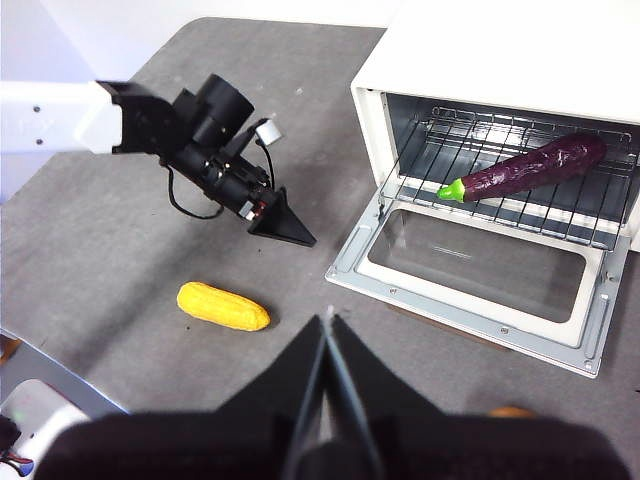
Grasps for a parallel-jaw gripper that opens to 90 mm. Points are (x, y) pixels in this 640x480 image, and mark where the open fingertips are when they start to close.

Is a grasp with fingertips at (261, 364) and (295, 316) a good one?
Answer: No

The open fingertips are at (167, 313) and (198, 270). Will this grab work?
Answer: No

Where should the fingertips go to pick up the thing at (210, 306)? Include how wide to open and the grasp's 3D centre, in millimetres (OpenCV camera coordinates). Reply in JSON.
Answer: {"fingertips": [[215, 333], [238, 292]], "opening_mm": 60, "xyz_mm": [-130, 96, 581]}

